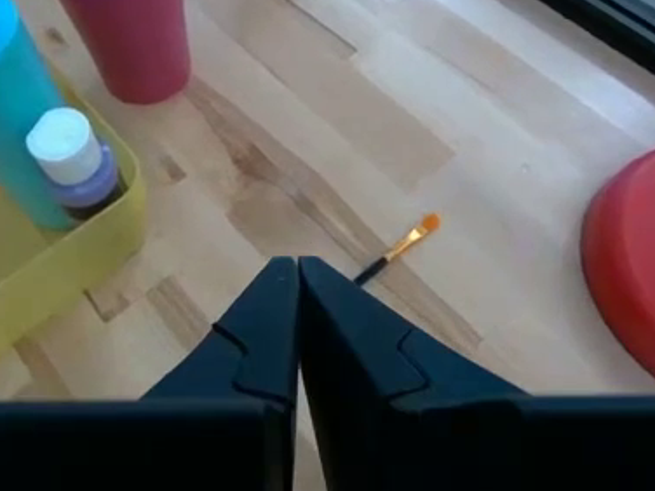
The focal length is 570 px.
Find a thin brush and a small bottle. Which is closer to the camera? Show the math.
Thin brush: at (432, 220), depth ≈ 31.7 cm
Small bottle: at (75, 159), depth ≈ 23.1 cm
Compare the depths: 23.1 < 31.7
Closer: small bottle
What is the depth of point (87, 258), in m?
0.277
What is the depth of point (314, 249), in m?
0.313
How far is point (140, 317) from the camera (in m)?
0.300
